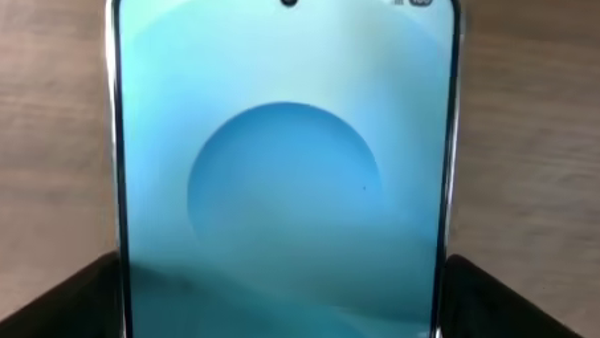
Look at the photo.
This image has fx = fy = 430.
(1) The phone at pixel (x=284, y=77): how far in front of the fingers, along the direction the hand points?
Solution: 0.6 cm
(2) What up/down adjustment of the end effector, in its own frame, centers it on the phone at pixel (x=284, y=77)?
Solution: up by 4.5 cm
